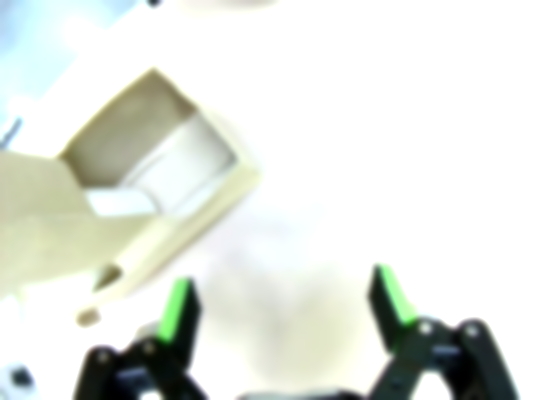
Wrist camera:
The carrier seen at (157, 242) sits 7 inches from the camera.
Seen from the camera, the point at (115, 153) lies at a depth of 8 inches.
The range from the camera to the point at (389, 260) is 9 inches.
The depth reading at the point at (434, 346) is 3 inches.
